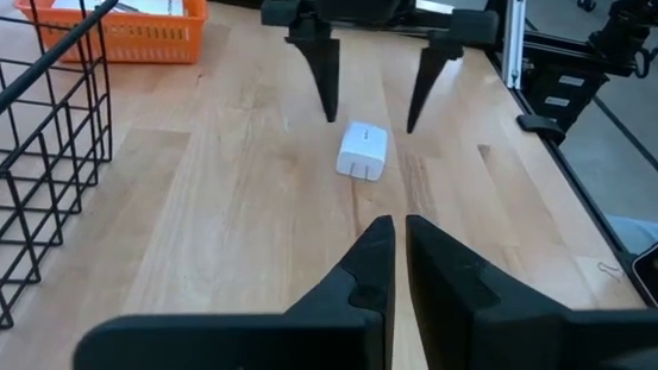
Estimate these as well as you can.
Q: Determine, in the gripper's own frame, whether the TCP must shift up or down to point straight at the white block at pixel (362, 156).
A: down
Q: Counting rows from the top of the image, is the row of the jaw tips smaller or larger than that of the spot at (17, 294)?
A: smaller
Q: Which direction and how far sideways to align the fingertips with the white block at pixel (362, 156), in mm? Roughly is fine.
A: left 10
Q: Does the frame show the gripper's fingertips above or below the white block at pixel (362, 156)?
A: below
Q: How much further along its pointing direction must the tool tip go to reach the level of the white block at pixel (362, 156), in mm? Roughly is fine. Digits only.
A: 207
